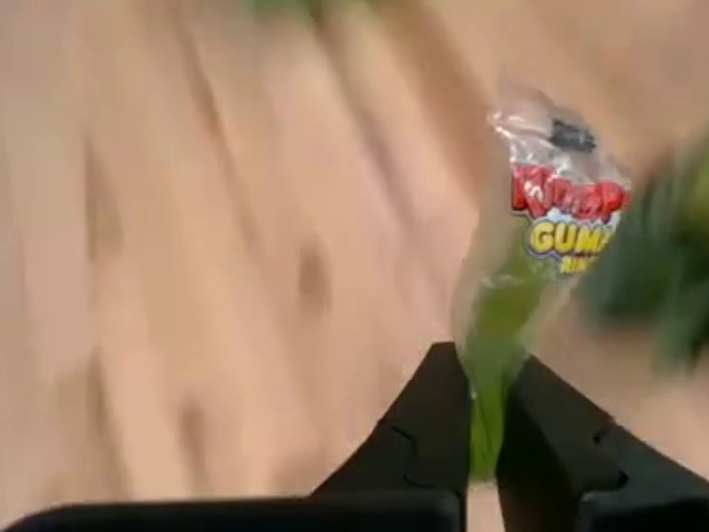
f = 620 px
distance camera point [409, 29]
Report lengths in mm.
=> 445 mm
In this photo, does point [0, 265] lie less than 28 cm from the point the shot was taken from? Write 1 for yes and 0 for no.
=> 0
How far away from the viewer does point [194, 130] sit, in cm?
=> 47.7 cm
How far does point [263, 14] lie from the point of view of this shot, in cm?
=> 49.6 cm
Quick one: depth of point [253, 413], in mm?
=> 383 mm
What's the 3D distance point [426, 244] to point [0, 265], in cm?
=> 32.6 cm
